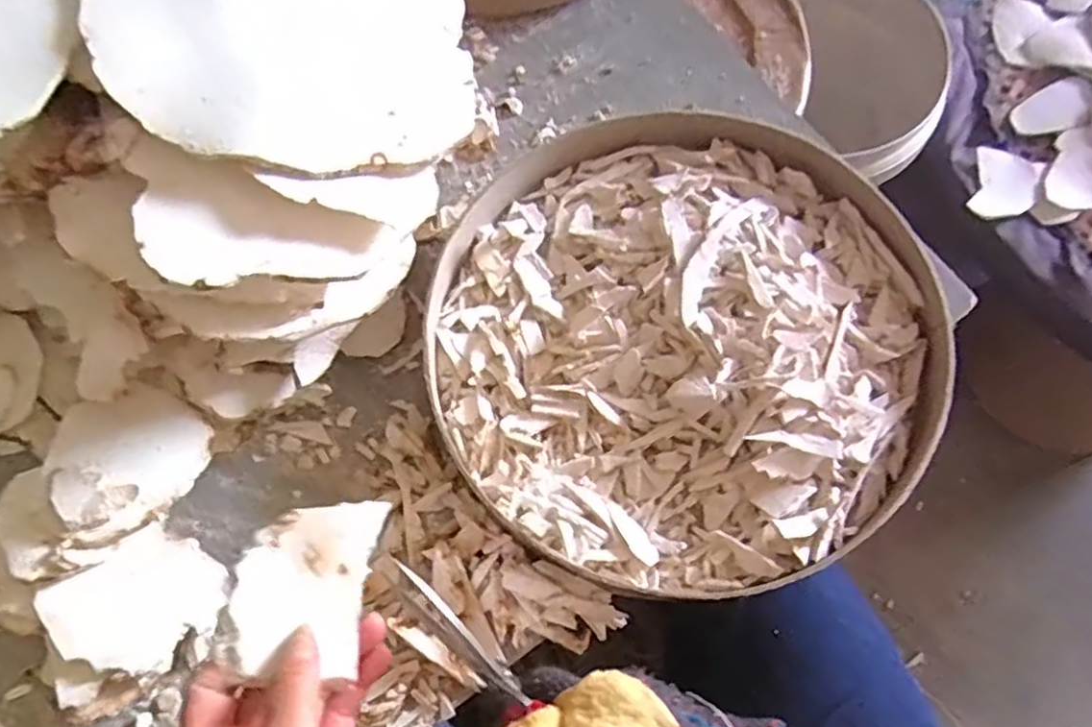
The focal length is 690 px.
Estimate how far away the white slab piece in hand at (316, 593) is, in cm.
32.1
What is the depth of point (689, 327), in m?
0.401
